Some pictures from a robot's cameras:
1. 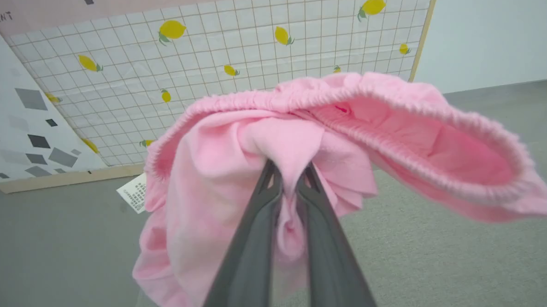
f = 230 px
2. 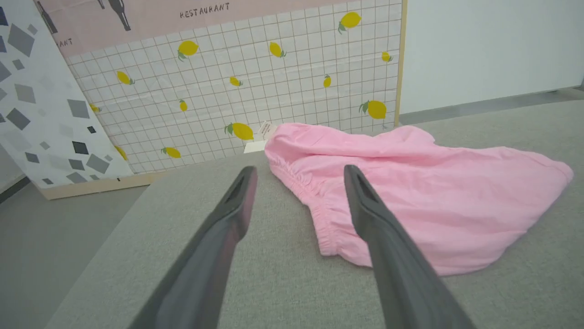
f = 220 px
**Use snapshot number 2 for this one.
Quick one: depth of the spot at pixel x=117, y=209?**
about 101.2cm

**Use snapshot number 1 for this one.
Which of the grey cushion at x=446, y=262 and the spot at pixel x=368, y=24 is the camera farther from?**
the spot at pixel x=368, y=24

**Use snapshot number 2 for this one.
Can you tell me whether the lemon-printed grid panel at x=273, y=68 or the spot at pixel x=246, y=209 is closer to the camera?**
the spot at pixel x=246, y=209

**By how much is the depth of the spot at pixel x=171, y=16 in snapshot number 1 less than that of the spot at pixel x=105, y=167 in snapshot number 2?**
44.0cm

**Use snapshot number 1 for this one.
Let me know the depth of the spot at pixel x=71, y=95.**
about 73.1cm

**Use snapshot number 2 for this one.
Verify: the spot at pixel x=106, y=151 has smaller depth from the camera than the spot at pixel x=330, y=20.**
no

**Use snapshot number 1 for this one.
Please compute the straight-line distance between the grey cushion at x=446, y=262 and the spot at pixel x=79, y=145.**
about 115.8cm

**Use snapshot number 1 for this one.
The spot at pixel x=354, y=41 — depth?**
about 70.1cm

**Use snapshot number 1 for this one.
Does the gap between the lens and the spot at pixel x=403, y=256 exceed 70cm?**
no

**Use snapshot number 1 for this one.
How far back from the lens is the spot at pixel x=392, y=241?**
about 33.5cm

